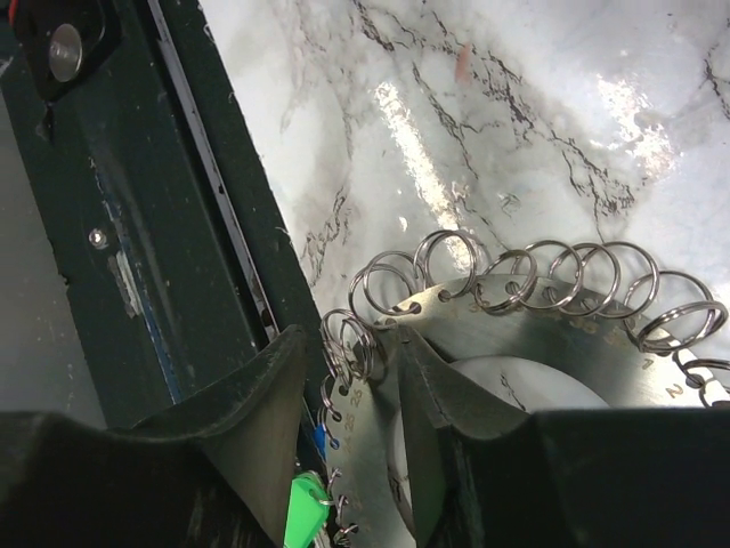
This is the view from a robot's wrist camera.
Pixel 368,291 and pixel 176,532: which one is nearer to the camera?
Pixel 176,532

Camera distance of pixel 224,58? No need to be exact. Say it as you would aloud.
Twenty centimetres

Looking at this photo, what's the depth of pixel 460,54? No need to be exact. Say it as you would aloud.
Fifteen centimetres

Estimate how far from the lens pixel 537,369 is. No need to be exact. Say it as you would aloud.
Fifteen centimetres

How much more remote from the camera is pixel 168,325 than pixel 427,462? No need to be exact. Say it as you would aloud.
Fifteen centimetres

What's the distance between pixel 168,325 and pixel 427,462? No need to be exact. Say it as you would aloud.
Nineteen centimetres

